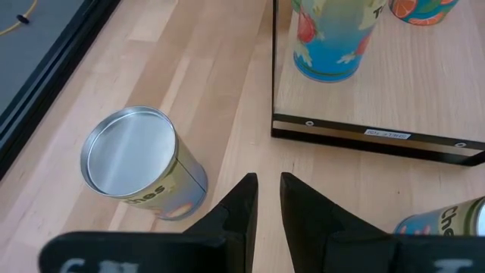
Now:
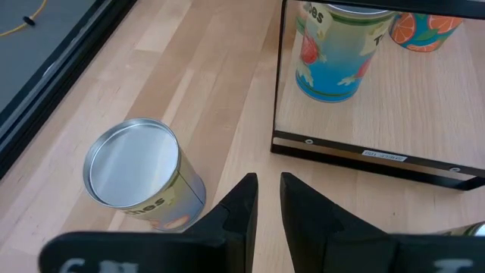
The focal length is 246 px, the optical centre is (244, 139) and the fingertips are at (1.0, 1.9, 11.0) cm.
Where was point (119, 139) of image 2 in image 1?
[116, 129]
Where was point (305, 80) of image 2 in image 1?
[303, 61]
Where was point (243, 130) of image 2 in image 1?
[242, 114]
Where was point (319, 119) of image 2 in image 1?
[319, 100]
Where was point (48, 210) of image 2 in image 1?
[52, 205]
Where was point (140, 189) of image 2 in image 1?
[139, 177]
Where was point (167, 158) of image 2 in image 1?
[165, 145]
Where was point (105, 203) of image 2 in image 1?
[104, 193]
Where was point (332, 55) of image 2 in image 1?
[330, 32]
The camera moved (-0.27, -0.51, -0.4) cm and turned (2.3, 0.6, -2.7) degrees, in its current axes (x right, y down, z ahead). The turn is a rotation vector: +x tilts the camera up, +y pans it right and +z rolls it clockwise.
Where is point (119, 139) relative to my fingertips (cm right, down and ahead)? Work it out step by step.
Match in image 1: (116, 129)
Lens distortion: small
Without the rotation = (116, 129) rotated by (-2.3, -0.6, 2.7) degrees = (113, 133)
Disparity in x = 113 - 119 = -6 px, too small to triangulate
Depth ≈ 18.1 cm
Right of the camera = (x - centre x) · depth / focal length = (119 - 244) · 18.1 / 246 = -9.2 cm
Down from the camera = (y - centre y) · depth / focal length = (139 - 139) · 18.1 / 246 = 0.0 cm
Offset = (right, down, depth) - fingertips = (-9.2, 0.0, 18.1) - (1.0, 1.9, 11.0) = (-10.2, -1.9, 7.1) cm
Is that point where the fingertips would close? no
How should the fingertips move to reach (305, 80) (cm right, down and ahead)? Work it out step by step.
Match in image 1: (303, 61)
Lens distortion: small
Without the rotation = (303, 61) rotated by (-2.3, -0.6, 2.7) degrees = (303, 75)
Disparity in y = 75 - 80 = -5 px, too small to triangulate
Depth ≈ 24.4 cm
Right of the camera = (x - centre x) · depth / focal length = (305 - 244) · 24.4 / 246 = 6.1 cm
Down from the camera = (y - centre y) · depth / focal length = (80 - 139) · 24.4 / 246 = -5.9 cm
Offset = (right, down, depth) - fingertips = (6.1, -5.9, 24.4) - (1.0, 1.9, 11.0) = (5.1, -7.8, 13.4) cm
Is that point where the fingertips would close? no
